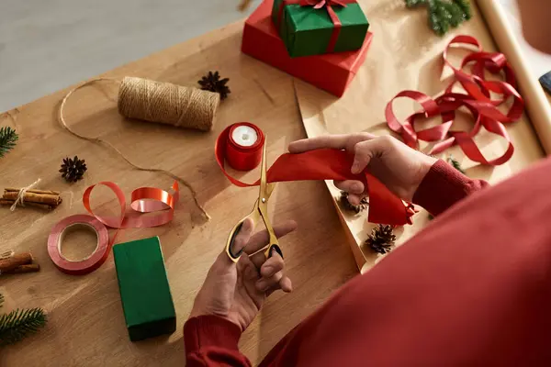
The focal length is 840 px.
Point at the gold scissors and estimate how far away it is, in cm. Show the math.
Pixel: (257, 216)
Edge pixels: (249, 255), (265, 145)
Size in the image = √((265 − 249)² + (255 − 145)²) = 111 px
True size ≈ 14.0 cm
Distance = focal length × true size ÷ size in the image = 840 × 14.0 ÷ 111 = 105.9 cm
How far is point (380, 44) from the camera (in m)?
1.297
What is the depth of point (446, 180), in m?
1.059
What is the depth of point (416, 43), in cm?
131.0
